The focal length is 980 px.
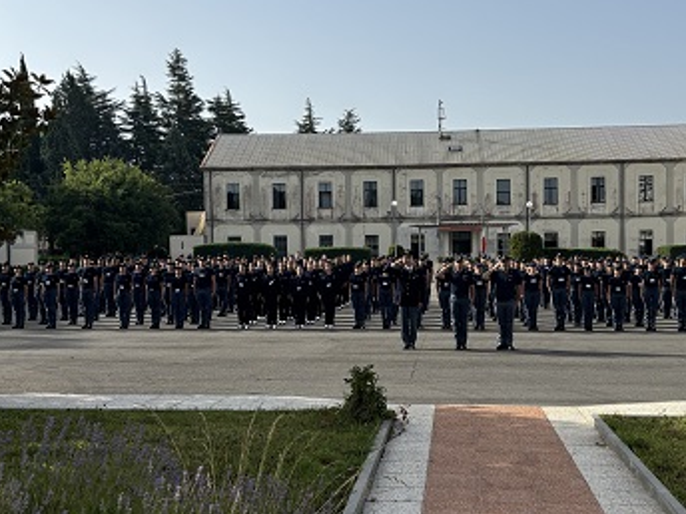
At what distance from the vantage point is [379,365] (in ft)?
56.8

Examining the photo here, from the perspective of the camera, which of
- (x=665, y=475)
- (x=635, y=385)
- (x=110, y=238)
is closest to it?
(x=665, y=475)

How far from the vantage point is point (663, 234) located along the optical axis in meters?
61.8

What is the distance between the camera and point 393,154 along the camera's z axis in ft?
218

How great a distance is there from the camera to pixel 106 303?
101 ft

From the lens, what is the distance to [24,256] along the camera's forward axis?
60.6 metres

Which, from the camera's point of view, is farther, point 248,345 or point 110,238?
point 110,238

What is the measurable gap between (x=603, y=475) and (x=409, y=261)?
536 inches

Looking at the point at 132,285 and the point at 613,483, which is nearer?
the point at 613,483

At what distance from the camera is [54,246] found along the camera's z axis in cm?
6333

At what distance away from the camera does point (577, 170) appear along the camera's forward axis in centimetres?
6311

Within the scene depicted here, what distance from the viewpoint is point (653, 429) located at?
10230 mm

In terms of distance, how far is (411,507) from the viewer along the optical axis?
24.8 feet

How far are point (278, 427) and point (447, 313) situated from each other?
600 inches

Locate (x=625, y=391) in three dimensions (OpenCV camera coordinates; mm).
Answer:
(4039, 1927, 13794)

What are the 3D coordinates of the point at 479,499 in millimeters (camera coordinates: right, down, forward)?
(1090, 1934, 7733)

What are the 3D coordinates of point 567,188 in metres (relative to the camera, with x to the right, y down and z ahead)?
(14.62, -4.48, 63.22)

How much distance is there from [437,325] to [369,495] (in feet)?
59.9

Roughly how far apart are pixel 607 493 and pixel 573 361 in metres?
9.85

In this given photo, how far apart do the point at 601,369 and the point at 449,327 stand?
866cm

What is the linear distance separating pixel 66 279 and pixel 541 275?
523 inches

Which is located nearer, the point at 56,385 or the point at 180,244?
the point at 56,385

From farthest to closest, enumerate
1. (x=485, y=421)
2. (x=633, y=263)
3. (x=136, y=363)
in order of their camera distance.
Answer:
1. (x=633, y=263)
2. (x=136, y=363)
3. (x=485, y=421)
